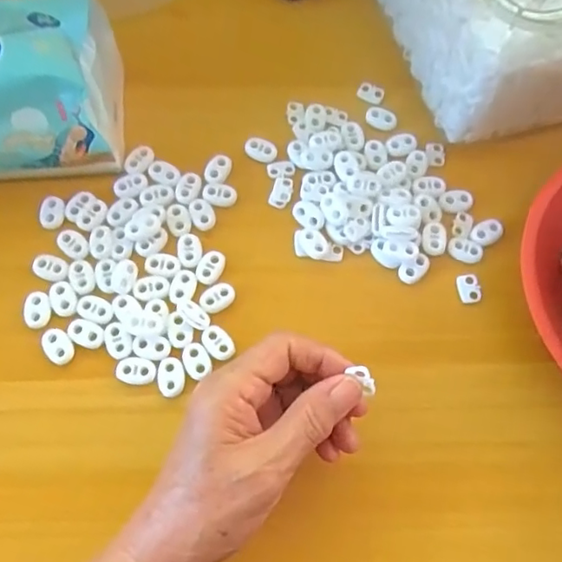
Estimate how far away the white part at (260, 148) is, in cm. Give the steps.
Opposite edges: (244, 150), (277, 150)
True span ~ 2.3 cm
Span in the image = 277 - 244 = 33 px
Focal length ~ 570 px
Depth = focal length * true span / span in the image = 570 * 2.3 / 33 = 39.7 cm
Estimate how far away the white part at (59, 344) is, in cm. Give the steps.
Opposite edges: (57, 328), (57, 365)
True span ~ 2.2 cm
Span in the image = 365 - 328 = 37 px
Depth = focal length * true span / span in the image = 570 * 2.2 / 37 = 33.9 cm
